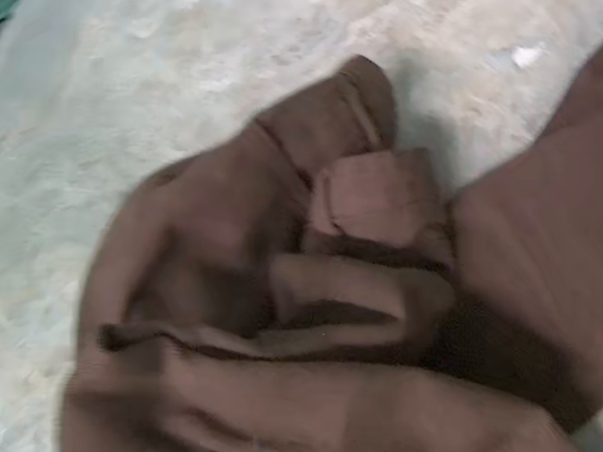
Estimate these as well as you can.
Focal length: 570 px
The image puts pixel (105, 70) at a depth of 61.4 cm.
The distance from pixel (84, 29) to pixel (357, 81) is 37.7 cm.
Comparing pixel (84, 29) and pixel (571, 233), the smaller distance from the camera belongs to pixel (571, 233).
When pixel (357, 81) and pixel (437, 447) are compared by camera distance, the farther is pixel (357, 81).
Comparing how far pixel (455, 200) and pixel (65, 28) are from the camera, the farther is pixel (65, 28).
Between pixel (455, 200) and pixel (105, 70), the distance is 38.4 cm.
